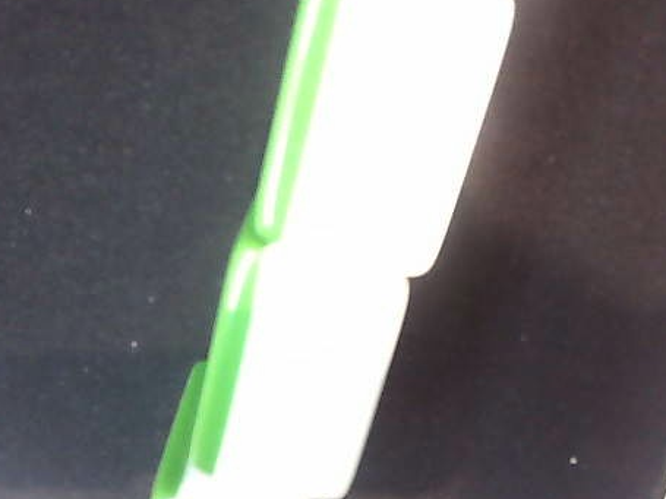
The distance between the lens and the point at column 350, row 224 is 7.7 centimeters.
Measured from the camera, the closer of the point at column 577, row 217 and the point at column 496, row 37 is the point at column 496, row 37.
How much farther the point at column 177, row 37 is than the point at column 337, row 350 from the camera: 3.0 centimeters.
Seen from the camera, the point at column 603, row 170 lies at a depth of 12.1 centimeters.
The camera's distance to the point at column 616, row 387 comes out to 13.4 centimeters.
Between the point at column 496, row 37 and the point at column 337, row 350, the distance is 4.0 centimeters.
The straight-line distance between the point at column 577, row 217 and the point at column 603, row 170 is 0.9 centimeters.
Taking depth into account, the point at column 177, row 37 and the point at column 350, row 224 are 5.5 centimeters apart.
